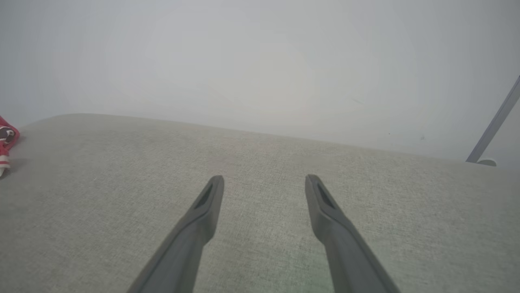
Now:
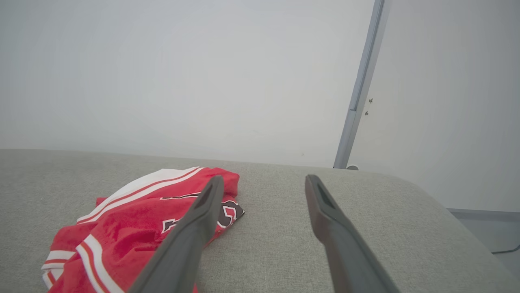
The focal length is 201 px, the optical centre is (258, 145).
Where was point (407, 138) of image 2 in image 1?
out of view
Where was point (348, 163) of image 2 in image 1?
[482, 156]
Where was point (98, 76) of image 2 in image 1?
[163, 29]
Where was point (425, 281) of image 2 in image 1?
out of view
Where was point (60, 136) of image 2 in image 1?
[129, 101]
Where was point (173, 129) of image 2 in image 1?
[247, 96]
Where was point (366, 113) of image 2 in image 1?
out of view
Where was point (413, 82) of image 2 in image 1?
out of view
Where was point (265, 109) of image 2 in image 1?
[378, 69]
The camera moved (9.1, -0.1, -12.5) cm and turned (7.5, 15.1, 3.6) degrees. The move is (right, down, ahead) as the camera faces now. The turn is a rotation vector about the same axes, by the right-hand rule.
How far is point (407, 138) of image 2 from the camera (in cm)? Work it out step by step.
Match in image 1: out of view, so can't triangulate
Estimated depth ~ 62.7 cm
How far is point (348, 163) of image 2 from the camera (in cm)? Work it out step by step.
Match in image 1: (482, 156)
Lens distortion: too large to triangulate
Estimated depth ~ 67.2 cm
